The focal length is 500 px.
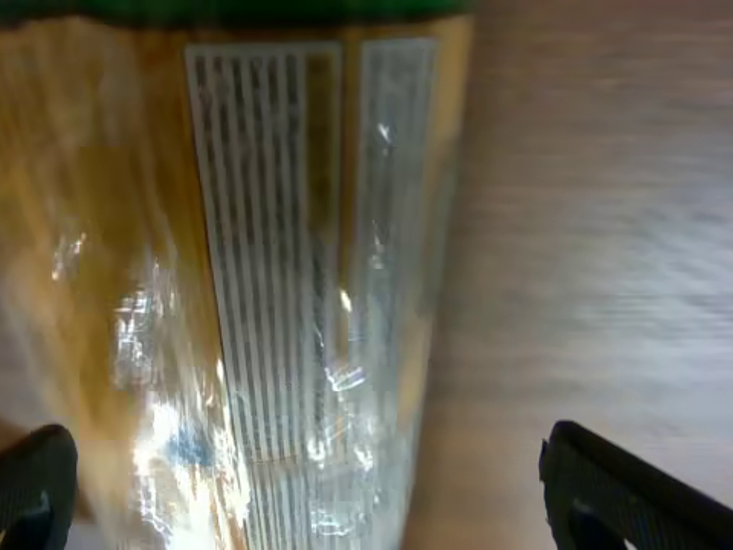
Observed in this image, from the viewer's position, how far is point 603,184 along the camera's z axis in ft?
0.344

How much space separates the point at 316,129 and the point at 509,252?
0.050 metres

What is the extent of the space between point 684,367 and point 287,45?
0.401ft

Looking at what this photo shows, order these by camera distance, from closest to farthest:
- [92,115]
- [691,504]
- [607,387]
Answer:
[691,504] < [92,115] < [607,387]

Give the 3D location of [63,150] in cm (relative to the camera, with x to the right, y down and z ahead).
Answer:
(-6.1, -2.5, 9.5)

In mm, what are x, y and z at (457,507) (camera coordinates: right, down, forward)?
(29, 75, 162)

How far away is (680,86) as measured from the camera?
0.095m

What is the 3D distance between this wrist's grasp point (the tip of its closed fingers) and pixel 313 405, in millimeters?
35

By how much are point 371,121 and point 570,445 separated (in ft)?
0.235

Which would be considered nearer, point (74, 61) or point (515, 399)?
point (74, 61)

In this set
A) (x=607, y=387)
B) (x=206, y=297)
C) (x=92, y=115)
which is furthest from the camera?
(x=607, y=387)

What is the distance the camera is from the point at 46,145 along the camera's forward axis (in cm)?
9.5

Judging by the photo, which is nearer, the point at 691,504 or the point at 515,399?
the point at 691,504

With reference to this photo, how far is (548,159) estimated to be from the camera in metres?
0.101

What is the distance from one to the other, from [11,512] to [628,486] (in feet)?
0.313

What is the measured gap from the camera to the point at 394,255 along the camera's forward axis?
0.362 ft

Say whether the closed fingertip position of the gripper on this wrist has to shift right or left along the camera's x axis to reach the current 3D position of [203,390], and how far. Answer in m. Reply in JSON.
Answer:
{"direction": "left", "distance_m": 0.034}

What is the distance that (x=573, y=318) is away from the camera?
0.123m

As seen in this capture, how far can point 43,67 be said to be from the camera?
8.8 centimetres

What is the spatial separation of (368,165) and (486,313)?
0.048 meters

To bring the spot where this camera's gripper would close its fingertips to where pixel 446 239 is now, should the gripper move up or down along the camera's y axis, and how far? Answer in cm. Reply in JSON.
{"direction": "up", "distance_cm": 4.2}

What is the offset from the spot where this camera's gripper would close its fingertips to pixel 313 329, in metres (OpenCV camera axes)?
(-0.004, -0.021, 0.023)

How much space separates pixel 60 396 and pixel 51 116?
81 millimetres

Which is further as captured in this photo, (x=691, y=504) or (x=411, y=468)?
(x=411, y=468)

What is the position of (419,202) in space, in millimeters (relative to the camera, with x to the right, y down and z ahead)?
(11, -15, 104)

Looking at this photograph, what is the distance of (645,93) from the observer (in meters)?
0.095

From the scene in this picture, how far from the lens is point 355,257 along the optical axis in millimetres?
109
